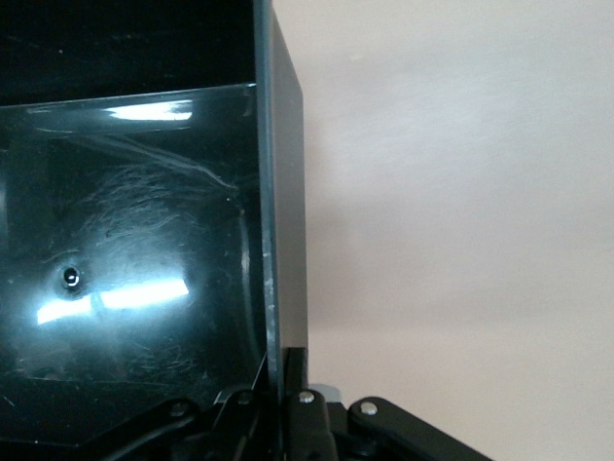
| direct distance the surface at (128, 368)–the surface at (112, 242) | 8 cm. |
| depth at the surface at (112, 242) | 24 cm. |
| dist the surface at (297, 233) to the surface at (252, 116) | 9 cm. |
